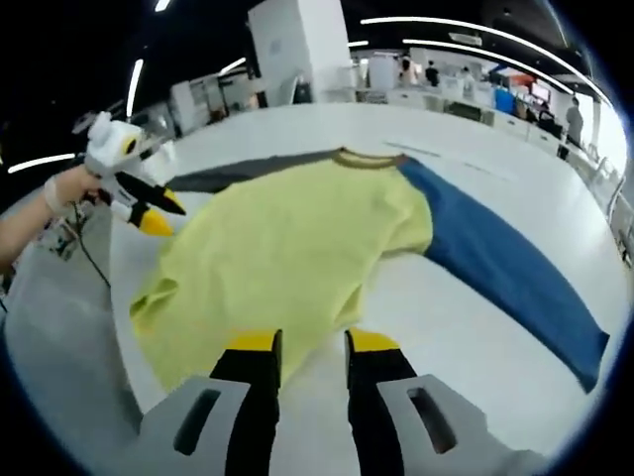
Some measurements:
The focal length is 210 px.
How far into the scene is the spot at (342,238), counting from the camera, in meters? Format: JSON

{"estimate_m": 0.210}

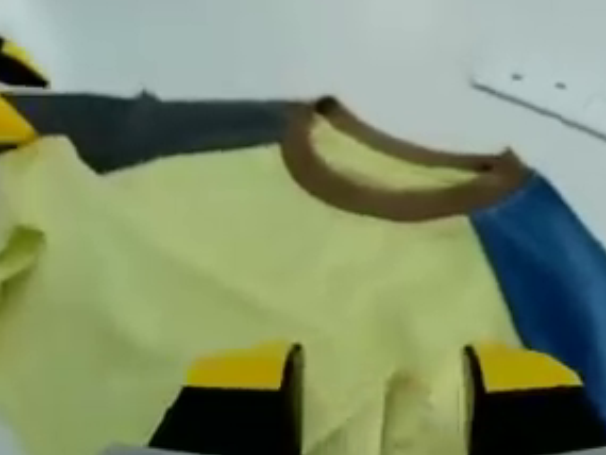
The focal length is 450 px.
How far into the scene is the spot at (351,268), counting from the camera, in meters? Format: JSON

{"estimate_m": 0.195}

